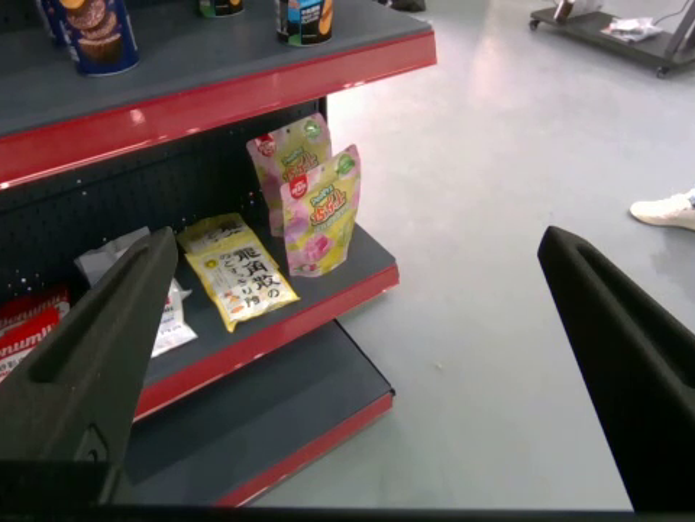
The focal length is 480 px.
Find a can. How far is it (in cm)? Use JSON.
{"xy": [306, 31], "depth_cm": 50.2}
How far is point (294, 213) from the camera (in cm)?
72.9
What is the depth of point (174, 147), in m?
0.846
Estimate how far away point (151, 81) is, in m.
0.456
